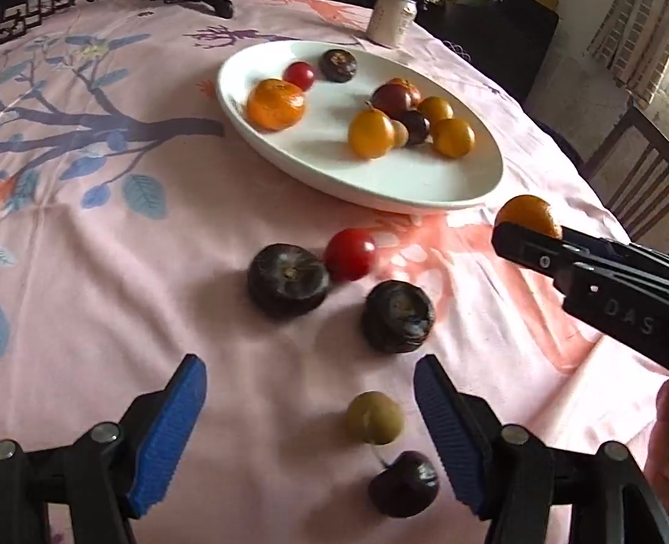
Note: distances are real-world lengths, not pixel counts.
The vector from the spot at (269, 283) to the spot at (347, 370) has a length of 58 mm.
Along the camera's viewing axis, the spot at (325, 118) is 306 mm out.
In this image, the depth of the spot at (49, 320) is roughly 146 mm.
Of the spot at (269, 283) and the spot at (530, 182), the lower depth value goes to the spot at (269, 283).
